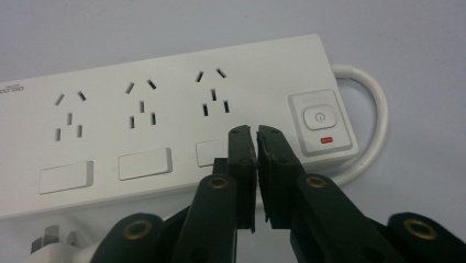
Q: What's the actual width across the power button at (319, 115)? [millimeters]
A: 17
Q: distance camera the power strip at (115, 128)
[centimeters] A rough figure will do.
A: 14
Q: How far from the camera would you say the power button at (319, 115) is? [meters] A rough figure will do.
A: 0.14
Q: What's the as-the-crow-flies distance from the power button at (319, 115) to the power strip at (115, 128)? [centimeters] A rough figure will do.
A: 12
